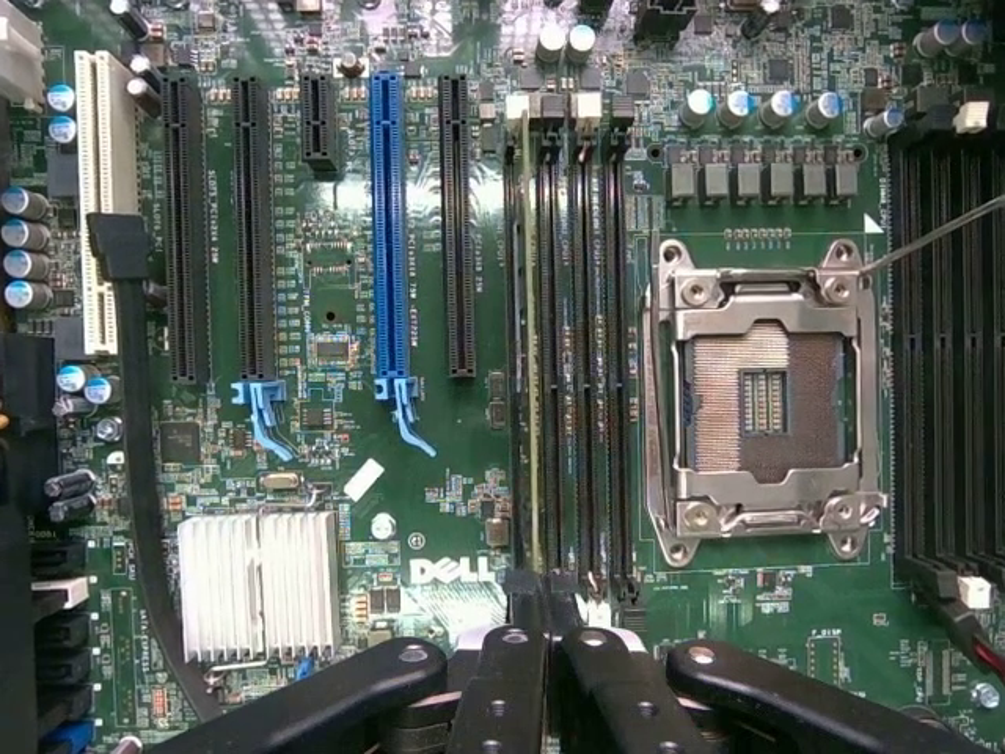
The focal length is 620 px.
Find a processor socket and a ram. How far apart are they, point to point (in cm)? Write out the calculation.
Processor socket: at (765, 401), depth ≈ 19.5 cm
Ram: at (534, 362), depth ≈ 19.2 cm
Offset across the image ≈ 7.4 cm
Depth offset = 19.5 − 19.2 = 0.3 cm
Distance = √(offset across the image² + depth offset²) = √(7.4² + 0.3²) = 7.4 cm
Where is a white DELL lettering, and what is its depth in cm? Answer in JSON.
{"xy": [457, 570], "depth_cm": 19.4}
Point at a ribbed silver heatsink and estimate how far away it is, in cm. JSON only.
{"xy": [259, 586], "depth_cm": 18.2}
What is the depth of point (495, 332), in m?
0.194
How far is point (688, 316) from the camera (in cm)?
19.1
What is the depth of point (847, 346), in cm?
19.8
